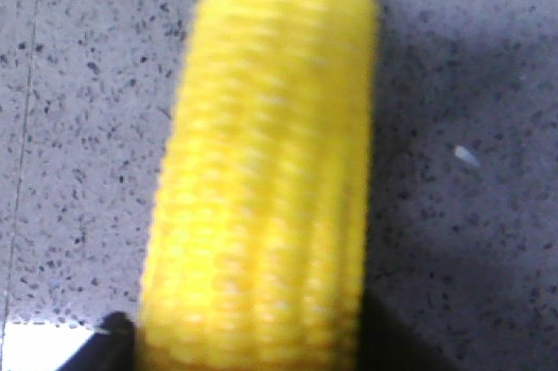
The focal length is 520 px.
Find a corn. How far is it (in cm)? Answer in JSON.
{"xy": [254, 275], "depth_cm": 9.6}
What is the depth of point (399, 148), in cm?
14.5
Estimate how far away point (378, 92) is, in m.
0.15
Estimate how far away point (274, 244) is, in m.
0.10
